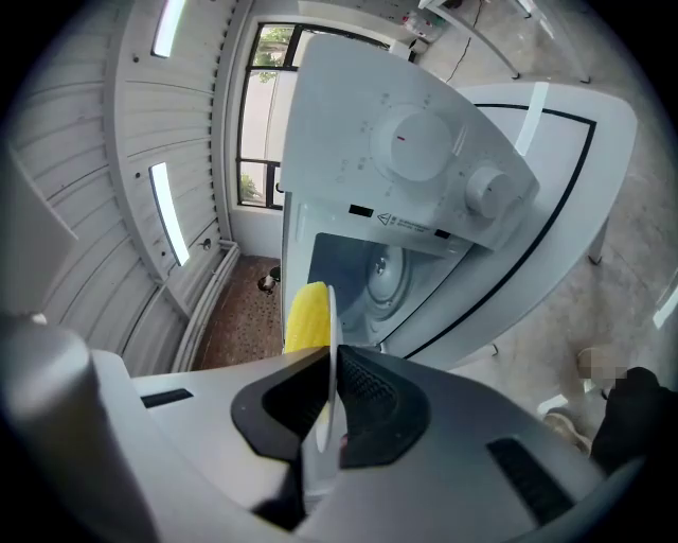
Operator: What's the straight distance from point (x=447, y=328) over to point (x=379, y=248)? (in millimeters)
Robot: 234 mm
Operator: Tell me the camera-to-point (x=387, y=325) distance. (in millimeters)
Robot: 325 mm
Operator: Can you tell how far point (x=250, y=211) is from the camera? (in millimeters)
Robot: 2894 mm
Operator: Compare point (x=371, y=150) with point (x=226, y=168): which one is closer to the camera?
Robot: Point (x=371, y=150)
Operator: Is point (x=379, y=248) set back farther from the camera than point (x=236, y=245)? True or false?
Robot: False
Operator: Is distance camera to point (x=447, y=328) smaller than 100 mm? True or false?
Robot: False
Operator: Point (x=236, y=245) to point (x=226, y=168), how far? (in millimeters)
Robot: 1611 mm
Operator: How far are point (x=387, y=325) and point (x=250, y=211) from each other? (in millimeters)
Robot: 3447 mm
